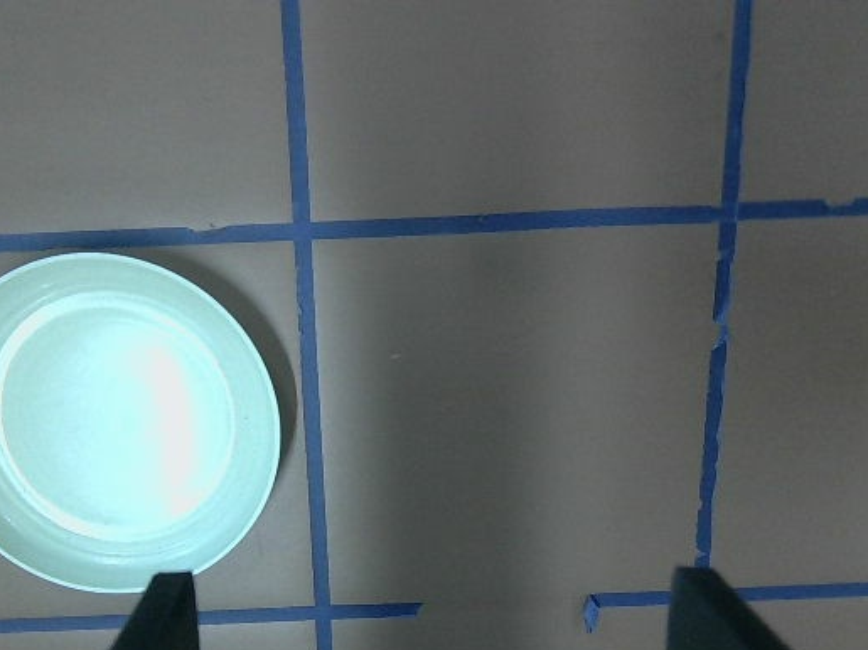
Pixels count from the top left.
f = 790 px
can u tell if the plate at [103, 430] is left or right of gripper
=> left
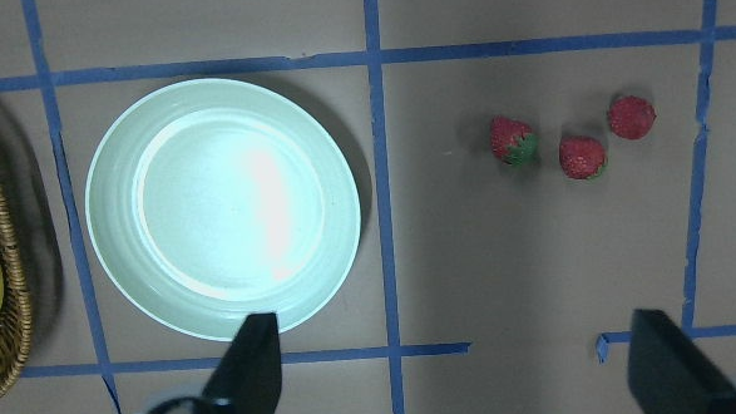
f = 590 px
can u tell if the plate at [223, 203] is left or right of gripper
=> left
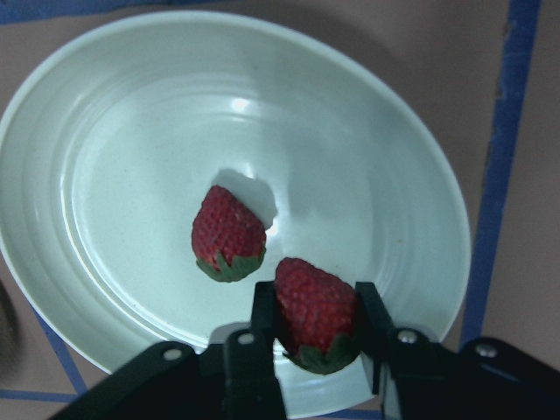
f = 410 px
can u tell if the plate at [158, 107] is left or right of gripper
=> left
